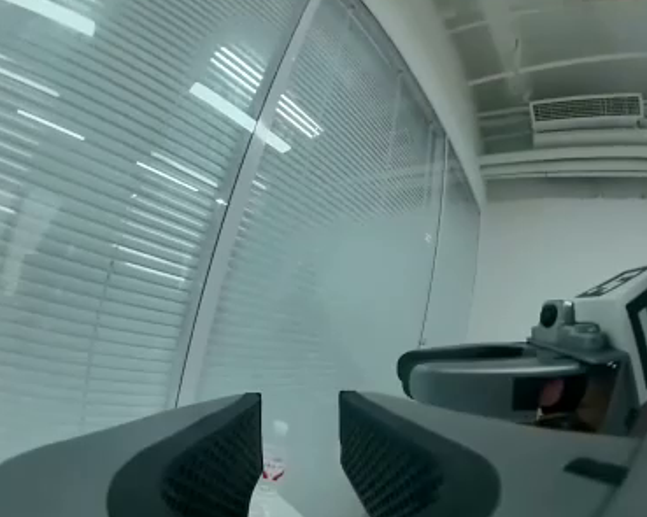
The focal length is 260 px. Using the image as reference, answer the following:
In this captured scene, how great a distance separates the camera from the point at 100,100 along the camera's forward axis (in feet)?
1.01

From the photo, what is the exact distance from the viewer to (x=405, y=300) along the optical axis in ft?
3.74

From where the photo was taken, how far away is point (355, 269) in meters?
0.85

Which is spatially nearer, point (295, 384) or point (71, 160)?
point (71, 160)

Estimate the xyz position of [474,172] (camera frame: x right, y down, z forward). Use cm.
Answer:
(125.6, -71.0, 202.4)

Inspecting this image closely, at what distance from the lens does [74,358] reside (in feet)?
0.99

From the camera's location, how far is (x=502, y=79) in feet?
6.26

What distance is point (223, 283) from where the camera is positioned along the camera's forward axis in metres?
0.51

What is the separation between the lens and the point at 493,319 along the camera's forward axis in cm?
200.3

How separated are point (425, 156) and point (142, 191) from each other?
1.27 meters

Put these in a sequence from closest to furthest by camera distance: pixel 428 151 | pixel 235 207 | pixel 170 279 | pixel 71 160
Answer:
pixel 71 160
pixel 170 279
pixel 235 207
pixel 428 151

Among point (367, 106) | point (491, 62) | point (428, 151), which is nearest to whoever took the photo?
point (367, 106)

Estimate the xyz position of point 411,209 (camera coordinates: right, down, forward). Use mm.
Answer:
(386, -216, 1139)

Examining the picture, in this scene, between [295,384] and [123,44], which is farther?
[295,384]

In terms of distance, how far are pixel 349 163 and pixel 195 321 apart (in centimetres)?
63.5

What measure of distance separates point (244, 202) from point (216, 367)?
0.35m

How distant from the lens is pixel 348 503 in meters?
0.95

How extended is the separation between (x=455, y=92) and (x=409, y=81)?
33.55 inches

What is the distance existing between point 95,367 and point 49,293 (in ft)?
0.47

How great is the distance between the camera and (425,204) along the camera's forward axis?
125.8 centimetres

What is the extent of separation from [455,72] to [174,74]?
219.1 cm

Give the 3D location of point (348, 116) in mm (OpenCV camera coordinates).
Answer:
(85, -454, 794)

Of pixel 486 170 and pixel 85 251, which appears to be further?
pixel 486 170
